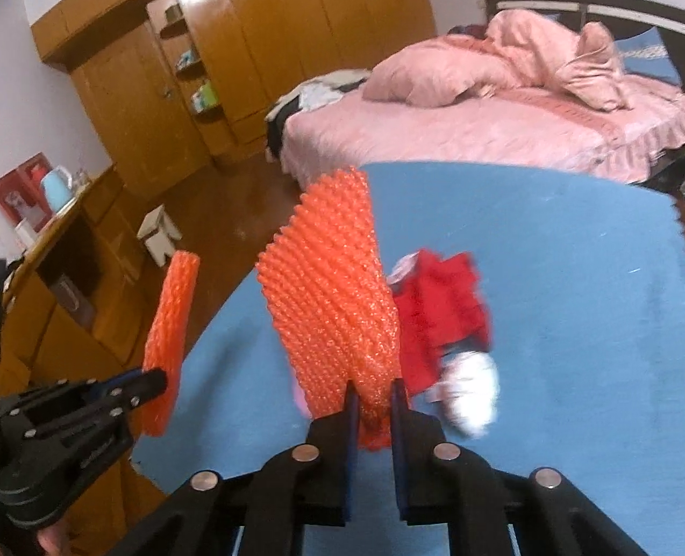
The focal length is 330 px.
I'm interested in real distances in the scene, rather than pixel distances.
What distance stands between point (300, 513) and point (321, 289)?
4.13 inches

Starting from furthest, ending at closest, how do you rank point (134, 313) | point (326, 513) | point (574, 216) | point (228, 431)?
point (134, 313), point (574, 216), point (228, 431), point (326, 513)

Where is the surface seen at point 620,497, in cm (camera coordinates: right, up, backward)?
(19.6, -15.5, -13.1)

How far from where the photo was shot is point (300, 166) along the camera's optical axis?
1.445 meters

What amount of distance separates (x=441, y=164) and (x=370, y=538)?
566mm

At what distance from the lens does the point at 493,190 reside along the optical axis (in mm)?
445

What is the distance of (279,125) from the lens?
154.9 cm

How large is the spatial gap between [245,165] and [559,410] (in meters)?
2.969

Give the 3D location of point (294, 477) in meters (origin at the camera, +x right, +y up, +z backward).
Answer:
(-0.012, -0.045, -0.065)

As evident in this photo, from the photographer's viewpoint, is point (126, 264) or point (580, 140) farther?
point (126, 264)

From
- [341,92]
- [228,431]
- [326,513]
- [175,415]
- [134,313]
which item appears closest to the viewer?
[326,513]

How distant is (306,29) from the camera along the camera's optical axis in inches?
94.93

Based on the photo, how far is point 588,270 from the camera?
0.288m

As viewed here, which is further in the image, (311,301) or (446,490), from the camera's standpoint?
(311,301)

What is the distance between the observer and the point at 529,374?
236 mm

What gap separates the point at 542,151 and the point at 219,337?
0.754 m

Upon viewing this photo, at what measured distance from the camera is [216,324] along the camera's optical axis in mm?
415

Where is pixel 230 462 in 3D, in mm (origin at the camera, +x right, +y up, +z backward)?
(-109, -169, -263)

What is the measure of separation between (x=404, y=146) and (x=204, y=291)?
44.68 inches

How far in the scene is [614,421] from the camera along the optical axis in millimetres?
174

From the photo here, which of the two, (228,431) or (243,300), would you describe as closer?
(228,431)

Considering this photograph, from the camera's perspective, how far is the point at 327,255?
15.8 cm

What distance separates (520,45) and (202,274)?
1.796 meters
